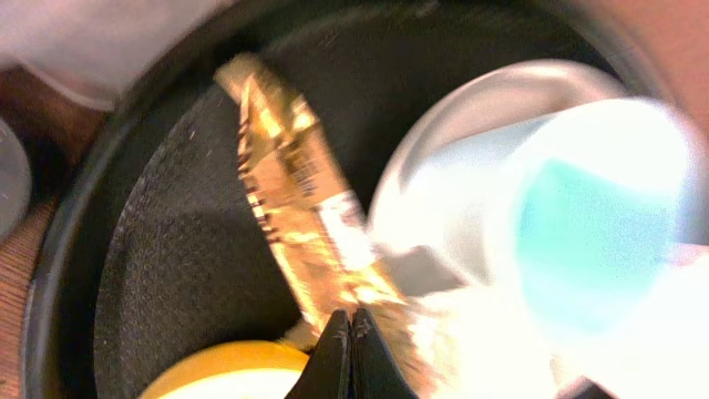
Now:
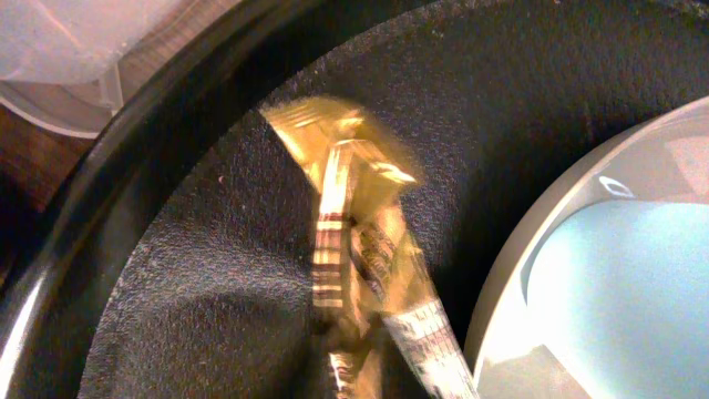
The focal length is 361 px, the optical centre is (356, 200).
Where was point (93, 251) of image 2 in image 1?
[113, 178]
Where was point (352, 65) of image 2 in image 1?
[273, 63]
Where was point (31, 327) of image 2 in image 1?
[76, 224]
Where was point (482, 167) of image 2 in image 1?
[365, 126]
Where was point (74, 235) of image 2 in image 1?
[103, 165]
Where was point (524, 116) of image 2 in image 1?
[389, 92]
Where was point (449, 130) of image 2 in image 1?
[340, 102]
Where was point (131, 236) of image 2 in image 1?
[135, 172]
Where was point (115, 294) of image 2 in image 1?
[124, 213]
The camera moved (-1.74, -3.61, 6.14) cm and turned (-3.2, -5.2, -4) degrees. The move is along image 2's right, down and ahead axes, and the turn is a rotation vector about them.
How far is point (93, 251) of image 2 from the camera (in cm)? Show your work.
In image 1: (113, 178)
Lens distortion: small
With the camera's turn undone = (113, 178) rotated by (3.2, 5.2, 4) degrees = (159, 144)
Shift in y = 144 - 251 = -107 px
Pixels from centre = 144 - 200 = -56 px
Depth = (focal length × move down - pixels from centre × move ahead) / shift = (361 × (-3.61) - (-56) × 6.14) / (-107) = (-1303.21 - (-343.84)) / (-107) = -959.37 / (-107) = 9.0 cm
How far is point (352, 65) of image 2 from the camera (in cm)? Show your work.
In image 1: (273, 63)
Lens distortion: small
With the camera's turn undone = (273, 63) rotated by (3.2, 5.2, 4) degrees = (316, 37)
Shift in x = 316 - 352 = -36 px
Pixels from centre = 316 - 356 = -40 px
Depth = (focal length × move right - pixels from centre × move ahead) / shift = (361 × (-1.74) - (-40) × 6.14) / (-36) = (-628.14 - (-245.6)) / (-36) = -382.54 / (-36) = 10.6 cm
